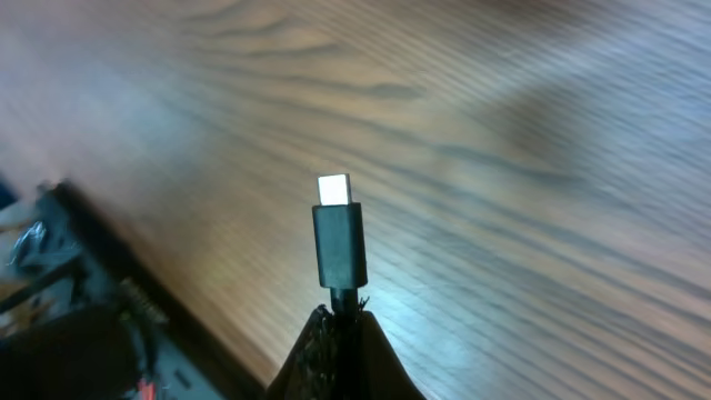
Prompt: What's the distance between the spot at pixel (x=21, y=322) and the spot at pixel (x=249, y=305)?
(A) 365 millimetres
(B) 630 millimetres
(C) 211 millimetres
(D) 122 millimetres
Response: C

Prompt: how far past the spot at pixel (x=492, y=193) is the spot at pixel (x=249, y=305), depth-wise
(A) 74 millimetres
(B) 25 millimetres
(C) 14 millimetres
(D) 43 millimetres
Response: A

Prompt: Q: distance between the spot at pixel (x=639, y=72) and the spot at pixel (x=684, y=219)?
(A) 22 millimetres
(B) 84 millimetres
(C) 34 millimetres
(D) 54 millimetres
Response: D

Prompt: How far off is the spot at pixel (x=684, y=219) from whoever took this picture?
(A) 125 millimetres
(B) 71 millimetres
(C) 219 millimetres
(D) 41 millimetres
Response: A

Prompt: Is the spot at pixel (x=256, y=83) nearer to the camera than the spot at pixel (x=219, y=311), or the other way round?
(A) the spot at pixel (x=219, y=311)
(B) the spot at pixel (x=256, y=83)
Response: B

